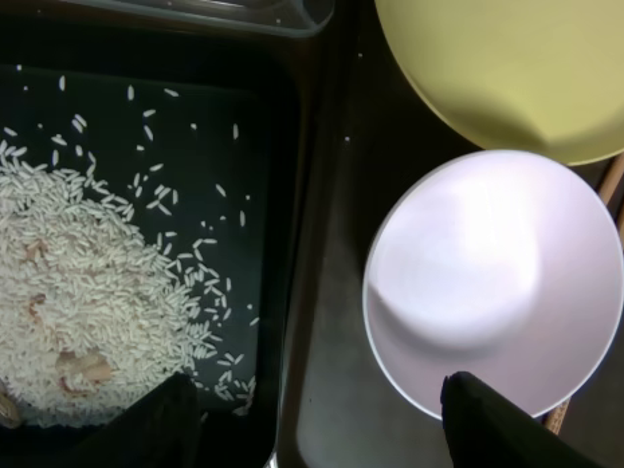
Hey, is the hand aimed at the white bowl at pixel (494, 290) to within about 50 millimetres? Nope
Hey, is the hand aimed at the black tray at pixel (231, 85) to within about 30 millimetres? Nope
how far is the plate at pixel (553, 78) in front of gripper along the direction its pointing
(in millimetres) A rough figure will do. Use a full sentence. In the gripper's forward direction, the gap from the tips to the plate at pixel (553, 78) measures 173 millimetres.
I need to line up with the plate at pixel (553, 78). How far sideways? (in millimetres) A rough figure will do. Use a full sentence. Taken left-right from the claw, the plate at pixel (553, 78) is located 125 millimetres right.
